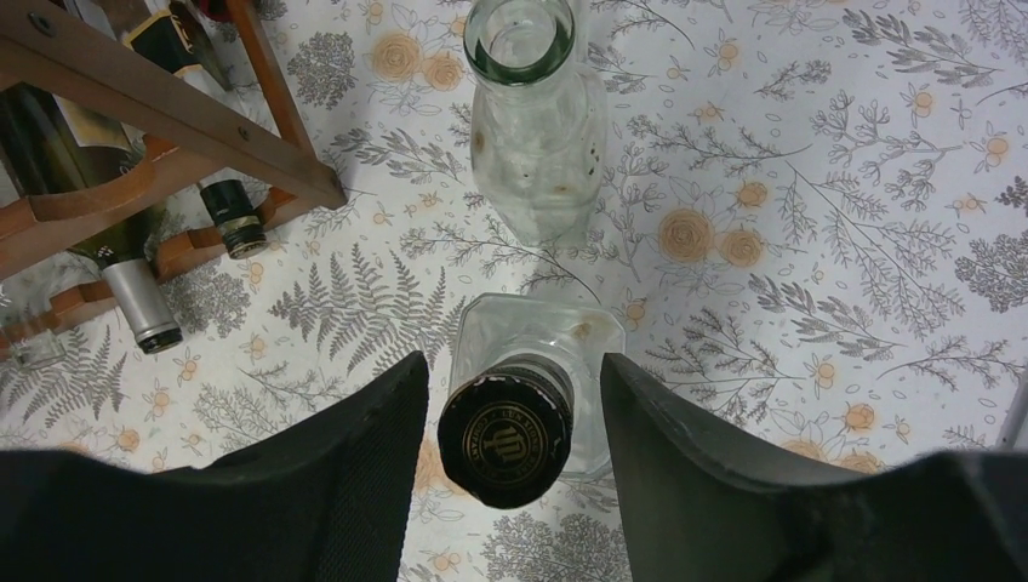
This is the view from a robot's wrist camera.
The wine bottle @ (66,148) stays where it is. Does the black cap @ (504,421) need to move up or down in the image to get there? Up.
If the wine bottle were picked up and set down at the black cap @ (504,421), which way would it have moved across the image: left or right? Right.
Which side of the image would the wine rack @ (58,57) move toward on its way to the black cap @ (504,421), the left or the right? Right.
